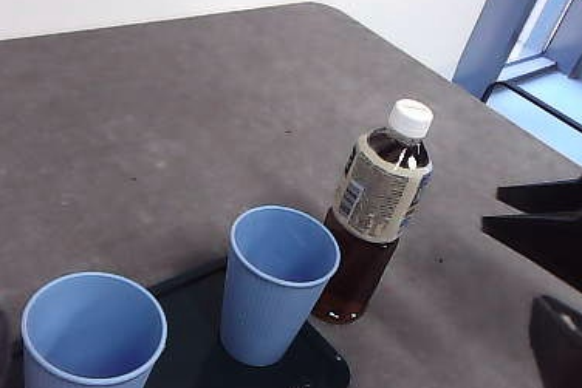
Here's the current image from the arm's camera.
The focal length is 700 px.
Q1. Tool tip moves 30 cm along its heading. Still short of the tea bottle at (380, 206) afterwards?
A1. Yes.

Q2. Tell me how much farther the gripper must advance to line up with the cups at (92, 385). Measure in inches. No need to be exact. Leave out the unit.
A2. 9

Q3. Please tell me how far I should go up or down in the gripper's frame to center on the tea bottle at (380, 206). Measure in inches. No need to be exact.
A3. 6 down

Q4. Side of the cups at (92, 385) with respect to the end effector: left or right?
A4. left

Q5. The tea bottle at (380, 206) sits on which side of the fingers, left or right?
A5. right

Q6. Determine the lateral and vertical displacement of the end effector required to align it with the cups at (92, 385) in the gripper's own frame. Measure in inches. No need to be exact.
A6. 4 left, then 7 down

